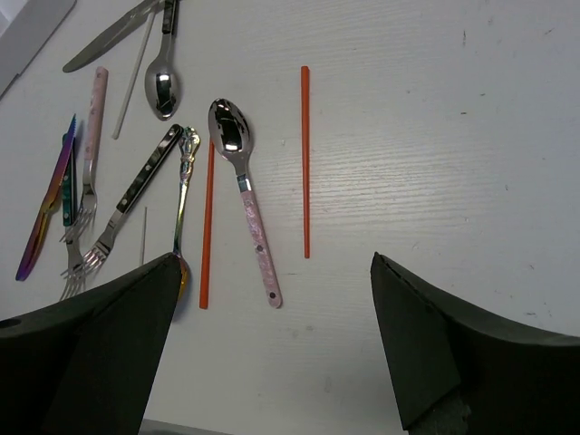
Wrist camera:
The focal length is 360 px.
TCP lateral offset to the pink-handled spoon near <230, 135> (cm; use signs: + is left): 5.4
L/R of the rainbow knife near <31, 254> w.r.t. gripper: left
the pink-handled spoon distance along gripper axis (cm): 20.4
gripper lateral delta to the thin white stick near <151, 14> (cm; positive means left): 16.0
range to the fork near <100, 253> from gripper tips (cm): 33.1
fingertips to the thin white stick near <151, 14> along approach axis (cm): 37.2
